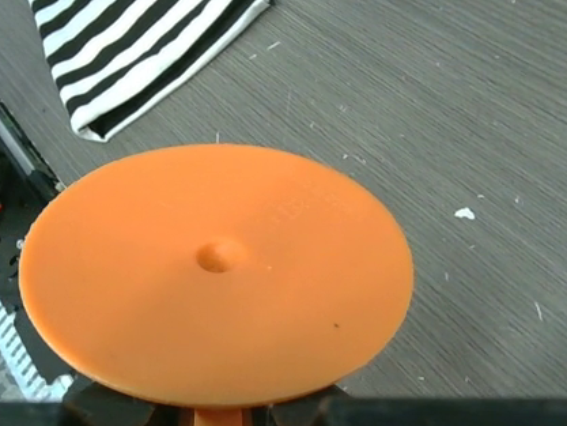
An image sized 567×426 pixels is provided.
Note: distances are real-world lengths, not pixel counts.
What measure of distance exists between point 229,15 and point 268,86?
6.5cm

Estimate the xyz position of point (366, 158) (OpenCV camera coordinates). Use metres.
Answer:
(0.051, -0.034, 0.349)

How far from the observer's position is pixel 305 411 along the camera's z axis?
7.3cm

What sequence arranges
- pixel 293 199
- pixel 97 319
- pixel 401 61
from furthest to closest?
pixel 401 61 → pixel 293 199 → pixel 97 319

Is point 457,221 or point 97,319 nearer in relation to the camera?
point 97,319

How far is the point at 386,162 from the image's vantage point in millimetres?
343

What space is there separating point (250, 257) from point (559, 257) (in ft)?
0.798

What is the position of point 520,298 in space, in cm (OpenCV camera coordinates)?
(12.5, 4.6, 29.4)

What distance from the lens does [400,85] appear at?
35.3cm

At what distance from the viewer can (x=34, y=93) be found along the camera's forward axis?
49.5 cm

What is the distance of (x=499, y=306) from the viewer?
297mm

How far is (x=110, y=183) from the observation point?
0.114 m

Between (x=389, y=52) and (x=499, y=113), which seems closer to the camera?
(x=499, y=113)

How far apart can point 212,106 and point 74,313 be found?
0.336 metres

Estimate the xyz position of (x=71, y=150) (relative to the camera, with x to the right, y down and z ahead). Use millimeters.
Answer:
(-187, -55, 457)

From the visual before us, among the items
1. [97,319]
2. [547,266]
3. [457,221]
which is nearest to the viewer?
[97,319]

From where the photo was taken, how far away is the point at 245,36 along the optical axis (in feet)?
1.351

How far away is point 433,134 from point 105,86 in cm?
26.3

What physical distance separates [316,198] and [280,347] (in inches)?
1.62

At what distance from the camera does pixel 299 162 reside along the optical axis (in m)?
0.127

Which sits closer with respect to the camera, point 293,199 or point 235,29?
point 293,199

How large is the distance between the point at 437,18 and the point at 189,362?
32.9 centimetres

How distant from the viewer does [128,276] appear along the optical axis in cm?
9.4
